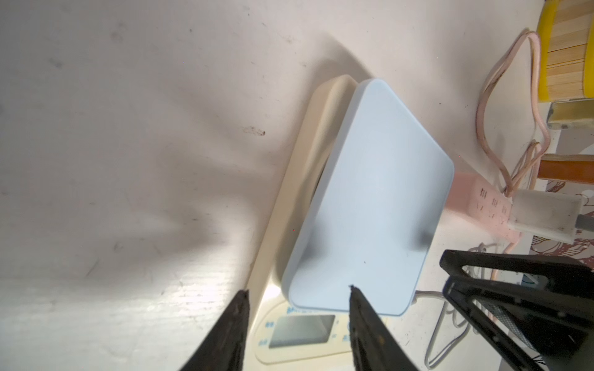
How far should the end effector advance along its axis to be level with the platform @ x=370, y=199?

About 43 millimeters along the axis.

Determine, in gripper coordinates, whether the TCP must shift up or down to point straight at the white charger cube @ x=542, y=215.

To aim directly at the white charger cube @ x=542, y=215, the end effector must shift, in its own frame, down.

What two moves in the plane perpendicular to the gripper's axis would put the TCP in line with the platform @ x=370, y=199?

Go 44 millimeters right and 24 millimeters up.

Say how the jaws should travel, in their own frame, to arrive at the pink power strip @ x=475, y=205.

The fingertips will meet the pink power strip @ x=475, y=205 after a gripper-frame move of 197 millimeters right, 37 millimeters down and 130 millimeters forward.

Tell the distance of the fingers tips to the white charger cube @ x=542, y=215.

Around 360 millimeters to the white charger cube @ x=542, y=215.

